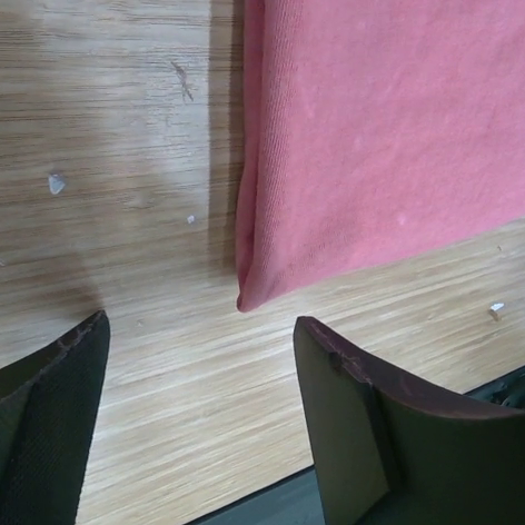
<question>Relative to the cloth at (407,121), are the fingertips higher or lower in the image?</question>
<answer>lower</answer>
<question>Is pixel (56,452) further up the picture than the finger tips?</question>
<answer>nope</answer>
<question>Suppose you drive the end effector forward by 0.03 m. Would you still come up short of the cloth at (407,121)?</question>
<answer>yep</answer>
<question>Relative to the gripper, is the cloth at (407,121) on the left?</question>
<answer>nope</answer>
